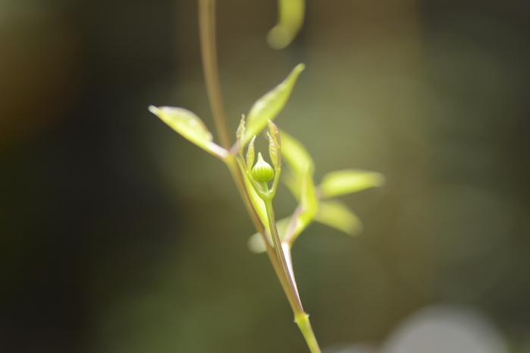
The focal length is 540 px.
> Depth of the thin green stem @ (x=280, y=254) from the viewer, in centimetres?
About 12.1cm
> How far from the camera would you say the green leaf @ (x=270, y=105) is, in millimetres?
About 150mm
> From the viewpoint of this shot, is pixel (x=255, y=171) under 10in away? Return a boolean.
True
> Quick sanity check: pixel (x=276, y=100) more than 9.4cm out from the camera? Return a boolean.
True
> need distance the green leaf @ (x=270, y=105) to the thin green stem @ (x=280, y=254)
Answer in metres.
About 0.047m
